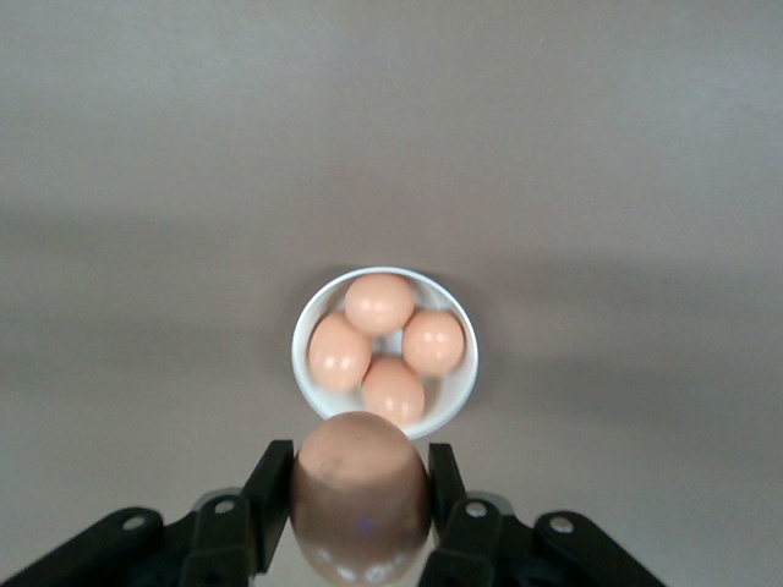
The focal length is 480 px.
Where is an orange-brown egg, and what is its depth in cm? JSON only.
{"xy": [393, 390], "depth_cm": 30.5}
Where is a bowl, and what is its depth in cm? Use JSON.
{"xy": [447, 391], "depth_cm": 32.0}
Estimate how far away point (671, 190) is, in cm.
30.8
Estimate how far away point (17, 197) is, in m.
0.34
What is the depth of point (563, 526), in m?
0.10
